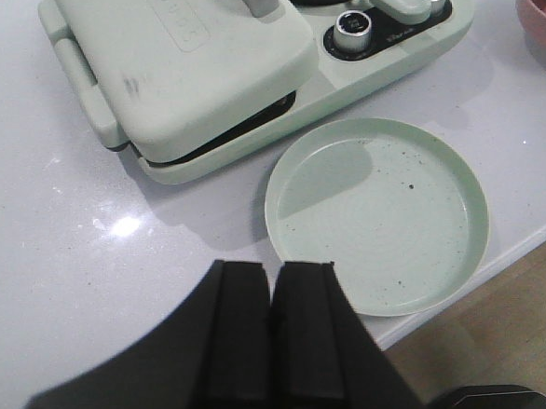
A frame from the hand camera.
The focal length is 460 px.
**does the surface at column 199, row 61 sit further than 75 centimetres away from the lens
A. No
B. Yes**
A. No

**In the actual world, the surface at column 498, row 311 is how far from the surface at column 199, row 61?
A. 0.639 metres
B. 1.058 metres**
B. 1.058 metres

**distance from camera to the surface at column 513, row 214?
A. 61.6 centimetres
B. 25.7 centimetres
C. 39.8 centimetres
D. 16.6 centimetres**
C. 39.8 centimetres

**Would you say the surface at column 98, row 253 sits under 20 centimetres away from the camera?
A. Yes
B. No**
B. No

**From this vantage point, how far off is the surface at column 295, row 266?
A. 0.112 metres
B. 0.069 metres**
A. 0.112 metres

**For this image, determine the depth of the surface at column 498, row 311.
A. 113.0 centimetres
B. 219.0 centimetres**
A. 113.0 centimetres

